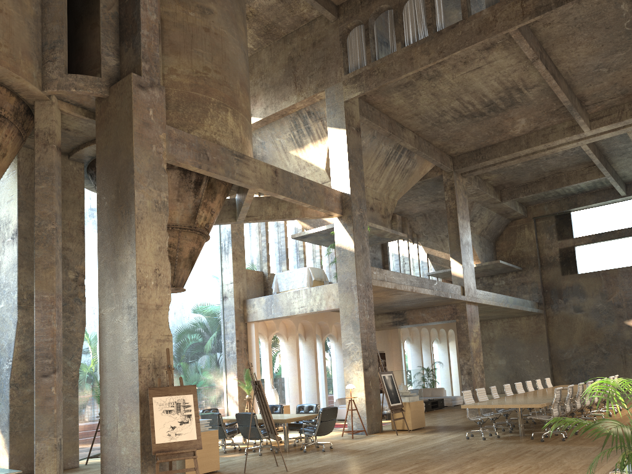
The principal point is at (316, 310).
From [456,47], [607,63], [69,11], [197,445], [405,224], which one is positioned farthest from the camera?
[405,224]

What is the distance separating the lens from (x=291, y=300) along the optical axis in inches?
624

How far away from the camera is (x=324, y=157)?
16.6 metres

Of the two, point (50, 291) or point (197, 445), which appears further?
point (50, 291)

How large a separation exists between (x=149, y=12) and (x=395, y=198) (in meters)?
12.5

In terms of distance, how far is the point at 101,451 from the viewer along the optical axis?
851 cm

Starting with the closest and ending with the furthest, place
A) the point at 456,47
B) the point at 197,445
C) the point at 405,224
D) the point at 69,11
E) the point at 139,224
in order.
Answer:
1. the point at 197,445
2. the point at 139,224
3. the point at 69,11
4. the point at 456,47
5. the point at 405,224

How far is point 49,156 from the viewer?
29.1 feet

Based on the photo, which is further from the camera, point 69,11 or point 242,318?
point 242,318

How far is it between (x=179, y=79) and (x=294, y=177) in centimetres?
335

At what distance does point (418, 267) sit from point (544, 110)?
10716 millimetres

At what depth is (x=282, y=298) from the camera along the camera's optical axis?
16.1m

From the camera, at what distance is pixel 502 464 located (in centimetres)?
852

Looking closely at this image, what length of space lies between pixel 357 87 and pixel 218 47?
4202 millimetres

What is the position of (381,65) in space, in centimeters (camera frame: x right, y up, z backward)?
(166, 627, -1386)

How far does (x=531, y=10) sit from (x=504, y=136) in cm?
757

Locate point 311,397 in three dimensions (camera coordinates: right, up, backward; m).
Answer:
(-0.16, -3.05, -19.07)

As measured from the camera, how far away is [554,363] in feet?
87.6

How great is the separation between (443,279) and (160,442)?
2367 centimetres

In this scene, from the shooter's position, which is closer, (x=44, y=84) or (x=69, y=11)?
(x=44, y=84)

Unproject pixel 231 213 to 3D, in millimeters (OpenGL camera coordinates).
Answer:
(-2243, 2551, -14337)

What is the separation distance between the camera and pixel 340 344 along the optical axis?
20781mm

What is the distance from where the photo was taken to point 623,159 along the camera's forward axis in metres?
21.7
